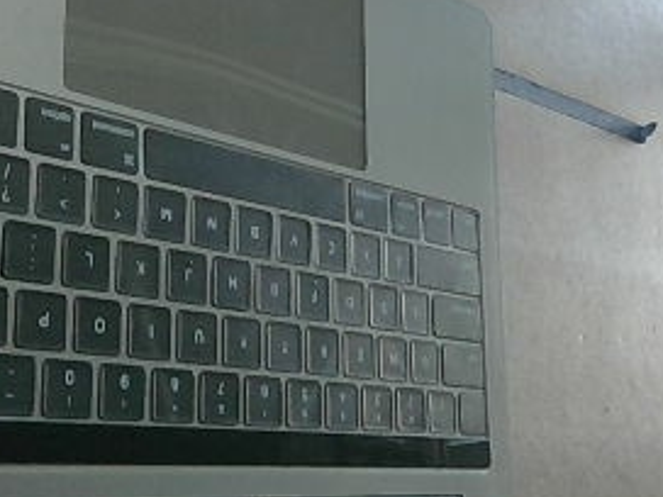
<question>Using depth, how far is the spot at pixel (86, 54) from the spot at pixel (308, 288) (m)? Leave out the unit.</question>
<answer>0.114</answer>
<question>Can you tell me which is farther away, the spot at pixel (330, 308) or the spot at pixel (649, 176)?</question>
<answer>spot at pixel (649, 176)</answer>
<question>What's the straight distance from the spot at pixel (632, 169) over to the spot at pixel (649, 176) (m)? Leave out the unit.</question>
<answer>0.019</answer>
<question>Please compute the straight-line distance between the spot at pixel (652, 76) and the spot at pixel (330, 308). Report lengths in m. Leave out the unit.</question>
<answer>0.311</answer>
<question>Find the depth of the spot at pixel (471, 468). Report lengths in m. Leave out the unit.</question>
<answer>0.452</answer>
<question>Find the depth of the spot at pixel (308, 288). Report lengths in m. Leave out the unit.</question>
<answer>0.401</answer>
